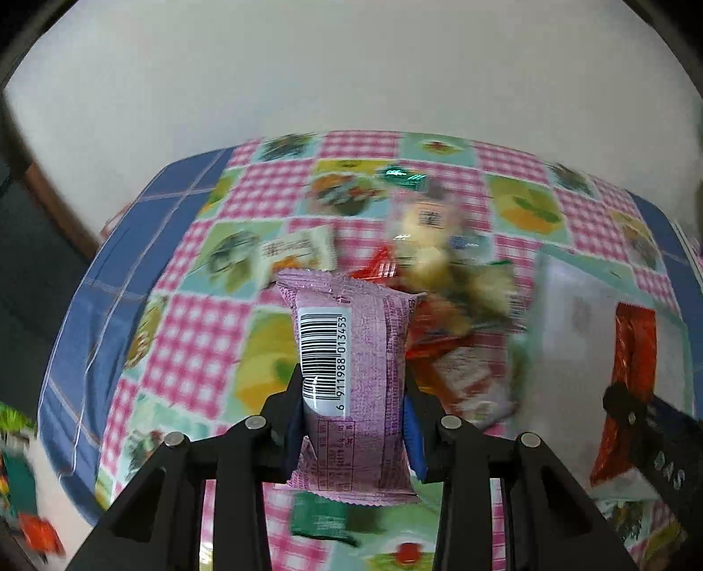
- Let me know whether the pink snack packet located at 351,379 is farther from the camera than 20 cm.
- No.
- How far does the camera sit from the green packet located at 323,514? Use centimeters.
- About 13.8 cm.
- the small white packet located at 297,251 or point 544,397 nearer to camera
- Point 544,397.
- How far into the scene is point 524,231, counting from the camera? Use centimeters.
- About 28.3 cm.
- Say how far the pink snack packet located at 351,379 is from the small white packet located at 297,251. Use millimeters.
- About 207 mm.
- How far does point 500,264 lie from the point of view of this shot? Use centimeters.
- About 24.2 cm.
